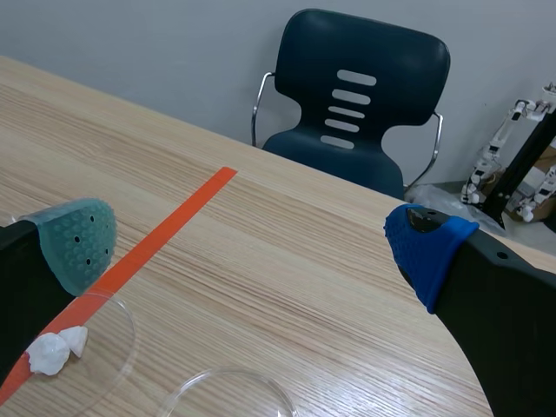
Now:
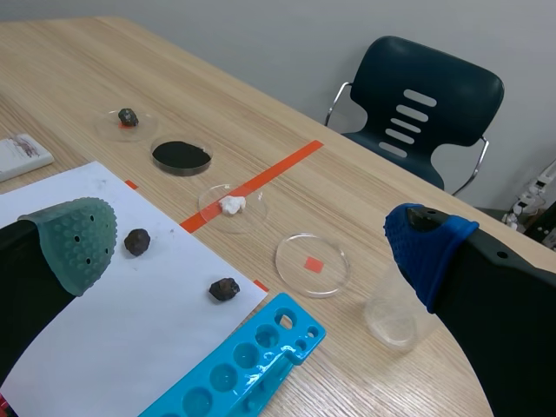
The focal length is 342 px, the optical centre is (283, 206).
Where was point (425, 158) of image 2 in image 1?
[375, 146]
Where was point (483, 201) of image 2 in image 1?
[439, 175]
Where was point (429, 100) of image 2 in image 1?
[368, 78]
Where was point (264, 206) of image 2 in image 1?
[130, 325]
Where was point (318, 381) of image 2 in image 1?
out of view
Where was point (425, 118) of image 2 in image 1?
[367, 100]
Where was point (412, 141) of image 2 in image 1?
[356, 128]
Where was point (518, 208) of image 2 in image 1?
[476, 178]
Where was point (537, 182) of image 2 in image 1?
[490, 148]
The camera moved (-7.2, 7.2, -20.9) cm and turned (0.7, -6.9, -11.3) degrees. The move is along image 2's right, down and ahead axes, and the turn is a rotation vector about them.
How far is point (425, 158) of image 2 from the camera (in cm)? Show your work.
In image 1: (375, 146)
Lens distortion: small
Without the rotation = (375, 146) rotated by (-0.7, 6.9, 11.3) degrees = (431, 172)
Disparity in y = 172 − 158 = 14 px
Pixels from centre = 172 − 206 = -34 px
Depth = (focal length × move down − pixels from centre × move ahead) / disparity = (342 × 7.2 − (-34) × (-20.9)) / 14 = (2462.4 − 710.6) / 14 = 1751.8 / 14 = 125.1 cm
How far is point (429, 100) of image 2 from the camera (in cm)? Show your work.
In image 1: (368, 78)
Lens distortion: small
Without the rotation = (368, 78) rotated by (-0.7, 6.9, 11.3) degrees = (437, 101)
Disparity in x = 437 − 429 = 8 px, too small to triangulate
Depth ≈ 114.2 cm
